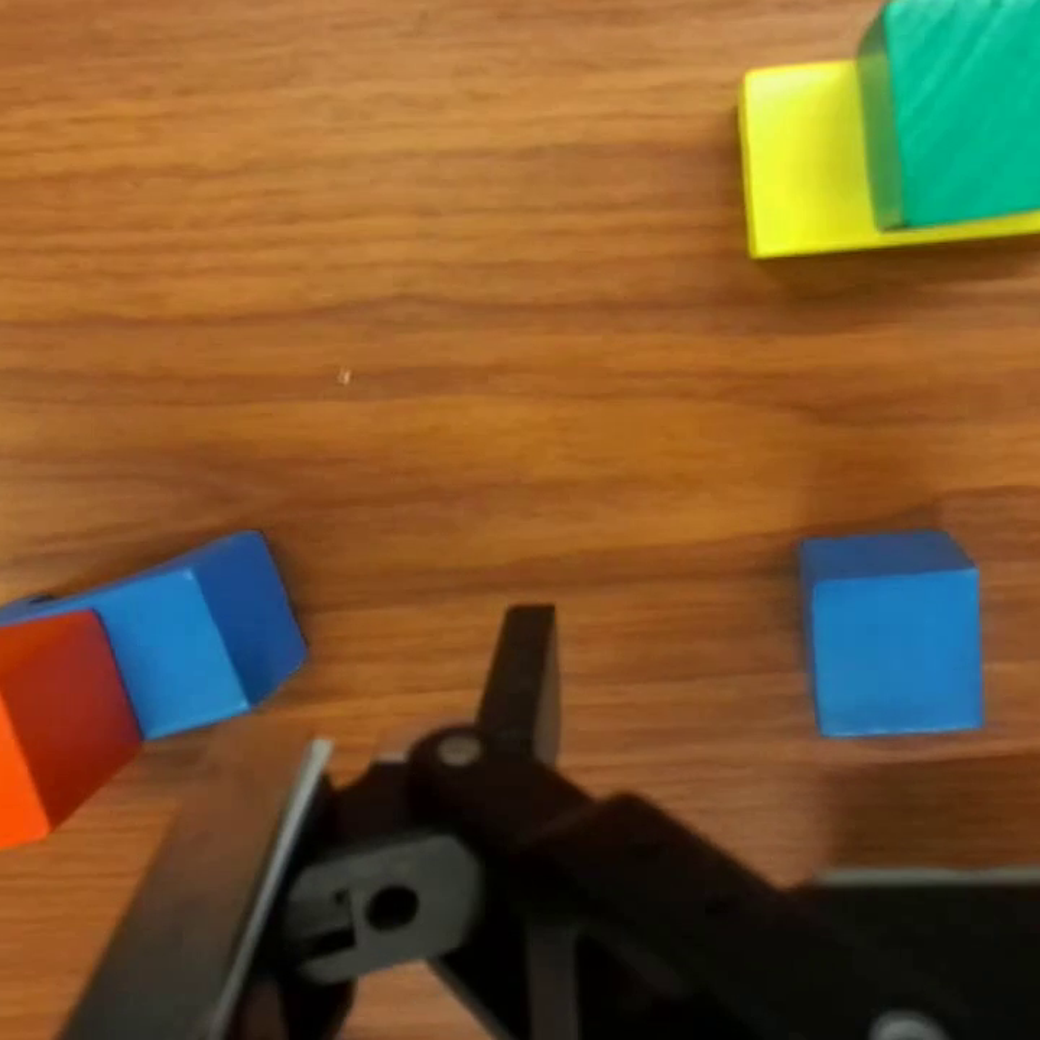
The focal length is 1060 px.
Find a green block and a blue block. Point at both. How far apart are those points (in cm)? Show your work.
Green block: pixel (988, 74), depth: about 13.9 cm
Blue block: pixel (891, 582), depth: about 18.1 cm
Offset in the image plane: about 6.9 cm
Depth offset = 18.1 - 13.9 = 4.2 cm
Straight-line distance = sqrt(offset in the image plane^2 + depth offset^2) = sqrt(6.9^2 + 4.2^2) = 8.1 cm
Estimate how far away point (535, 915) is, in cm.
9.4
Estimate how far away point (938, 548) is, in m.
0.196
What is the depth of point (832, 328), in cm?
20.1
